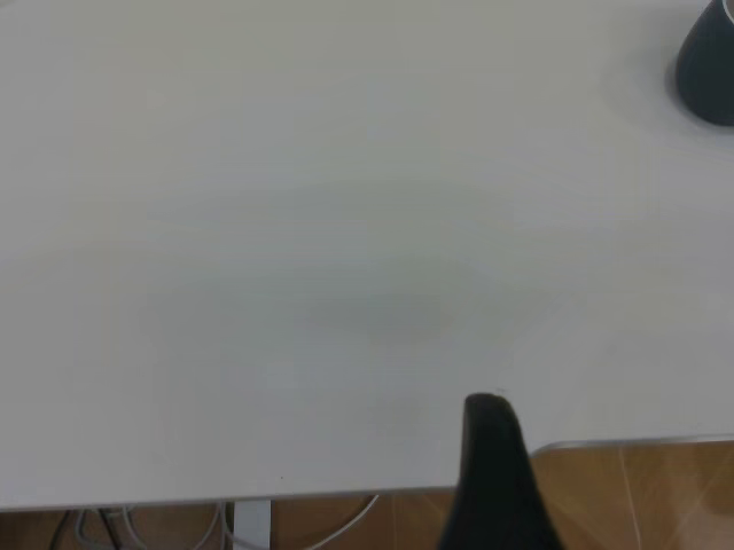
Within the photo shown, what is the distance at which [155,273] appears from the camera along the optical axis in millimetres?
506

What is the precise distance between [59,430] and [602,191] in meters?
0.417

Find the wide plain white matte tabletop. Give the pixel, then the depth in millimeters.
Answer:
[286,229], 521 millimeters

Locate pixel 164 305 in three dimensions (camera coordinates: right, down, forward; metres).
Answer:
(-0.148, 0.016, 0.496)

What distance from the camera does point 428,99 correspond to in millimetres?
569

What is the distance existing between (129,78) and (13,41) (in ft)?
0.362

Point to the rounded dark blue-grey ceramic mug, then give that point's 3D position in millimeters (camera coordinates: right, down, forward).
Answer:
(710, 69), at (243, -156, 515)

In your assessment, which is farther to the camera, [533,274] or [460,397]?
[533,274]

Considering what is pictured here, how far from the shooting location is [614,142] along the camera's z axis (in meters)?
0.550

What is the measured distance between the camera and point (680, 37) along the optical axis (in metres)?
0.593

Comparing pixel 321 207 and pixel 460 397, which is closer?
pixel 460 397

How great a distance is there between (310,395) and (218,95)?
263mm

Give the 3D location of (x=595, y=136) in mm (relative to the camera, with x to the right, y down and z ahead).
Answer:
(173, -115, 553)

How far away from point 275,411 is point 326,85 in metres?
0.273

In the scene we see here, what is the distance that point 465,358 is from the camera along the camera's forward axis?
1.571ft

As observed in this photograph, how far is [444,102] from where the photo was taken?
1.863 ft

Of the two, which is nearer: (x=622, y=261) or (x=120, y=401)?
(x=120, y=401)

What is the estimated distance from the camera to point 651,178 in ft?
1.763

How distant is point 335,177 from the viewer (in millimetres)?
539
